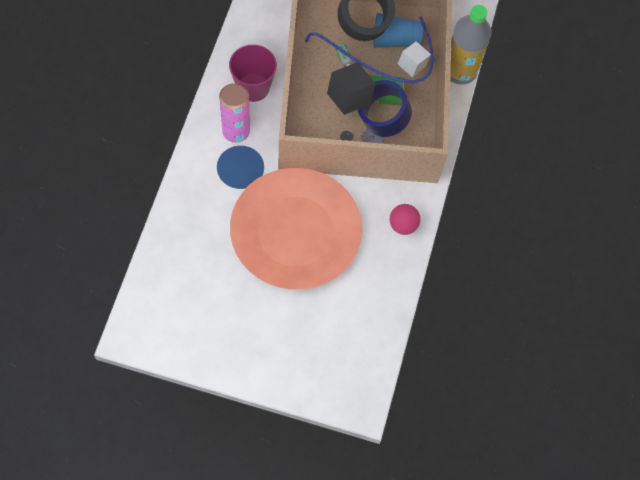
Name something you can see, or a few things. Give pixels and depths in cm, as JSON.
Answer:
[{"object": "plate", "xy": [296, 228], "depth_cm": 186.6}, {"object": "block", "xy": [414, 59], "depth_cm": 188.8}]

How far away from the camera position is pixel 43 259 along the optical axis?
2.691 meters

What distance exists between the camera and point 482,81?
2.960m

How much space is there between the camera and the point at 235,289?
182.0cm

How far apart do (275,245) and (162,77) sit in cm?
122.2

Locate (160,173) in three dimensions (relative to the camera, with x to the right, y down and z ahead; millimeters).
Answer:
(-436, -182, 2801)

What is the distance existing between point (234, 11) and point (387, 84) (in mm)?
377

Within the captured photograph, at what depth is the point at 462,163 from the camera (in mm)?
2856

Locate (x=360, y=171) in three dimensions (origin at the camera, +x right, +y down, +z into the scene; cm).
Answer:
(7.5, -12.7, 189.5)

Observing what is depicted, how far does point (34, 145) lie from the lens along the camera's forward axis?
9.240 feet

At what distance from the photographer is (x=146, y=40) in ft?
9.714

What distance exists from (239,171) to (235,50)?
0.872 ft

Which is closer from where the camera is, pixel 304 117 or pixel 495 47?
pixel 304 117

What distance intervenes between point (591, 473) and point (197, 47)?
1.586 meters

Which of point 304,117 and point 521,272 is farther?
point 521,272

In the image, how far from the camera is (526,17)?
3052 mm

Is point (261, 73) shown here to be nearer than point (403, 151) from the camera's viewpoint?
No

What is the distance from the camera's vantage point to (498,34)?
9.922ft
